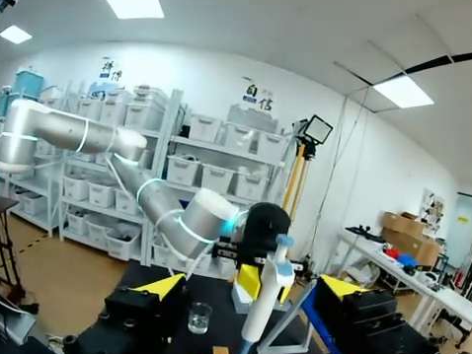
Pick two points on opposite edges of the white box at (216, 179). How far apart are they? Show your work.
True span ≈ 25.2 cm
Opposite edges: (202, 175), (230, 183)
Span in pixels = √((230 − 202)² + (183 − 175)²) = 29 px
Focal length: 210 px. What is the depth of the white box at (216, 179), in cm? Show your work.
Distance from the camera = focal length × true span ÷ span in pixels = 210 × 25.2 ÷ 29 = 182.5 cm
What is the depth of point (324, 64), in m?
1.886
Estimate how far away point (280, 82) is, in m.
2.290
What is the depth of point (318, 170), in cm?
261.5
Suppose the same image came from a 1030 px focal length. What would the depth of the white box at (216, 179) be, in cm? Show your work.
Distance from the camera = focal length × true span ÷ span in pixels = 1030 × 25.2 ÷ 29 = 895.0 cm
